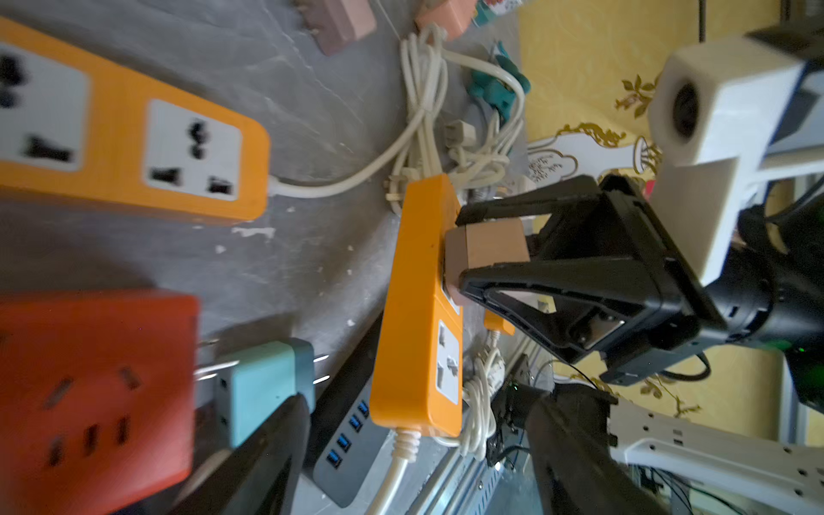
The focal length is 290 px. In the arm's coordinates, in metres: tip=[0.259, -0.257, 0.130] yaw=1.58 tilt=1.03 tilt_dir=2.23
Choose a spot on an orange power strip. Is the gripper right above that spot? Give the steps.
Orange power strip: pixel (107, 136)
Spot straight below the gripper: (266, 358)
Error right in the picture: about -0.065 m
Error up in the picture: about 0.090 m
Picture right, in the arm's axes = (cos(yaw), sin(yaw)) = (cos(1.58), sin(1.58)) = (-0.009, 1.000)
Picture up, in the arm's axes = (-sin(yaw), cos(yaw)) = (-1.000, -0.009)
Move = error right * picture right + error up * picture up = -0.065 * (-0.009, 1.000) + 0.090 * (-1.000, -0.009) = (-0.089, -0.066) m
Target = tip + move = (0.259, -0.257) + (-0.089, -0.066) = (0.170, -0.323) m
Distance to move = sqrt((-0.089)^2 + (-0.066)^2) = 0.111 m
Lined up (within 0.02 m)? 0.111 >= 0.02, so no
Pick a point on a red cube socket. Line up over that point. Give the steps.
Red cube socket: pixel (95, 352)
Spot straight below the gripper: (266, 358)
Error right in the picture: about -0.067 m
Error up in the picture: about 0.022 m
Picture right, in the arm's axes = (cos(yaw), sin(yaw)) = (cos(1.58), sin(1.58)) = (-0.009, 1.000)
Picture up, in the arm's axes = (-sin(yaw), cos(yaw)) = (-1.000, -0.009)
Move = error right * picture right + error up * picture up = -0.067 * (-0.009, 1.000) + 0.022 * (-1.000, -0.009) = (-0.021, -0.067) m
Target = tip + move = (0.259, -0.257) + (-0.021, -0.067) = (0.238, -0.324) m
Distance to move = sqrt((-0.021)^2 + (-0.067)^2) = 0.070 m
Already lined up (within 0.02 m)? 0.070 >= 0.02, so no
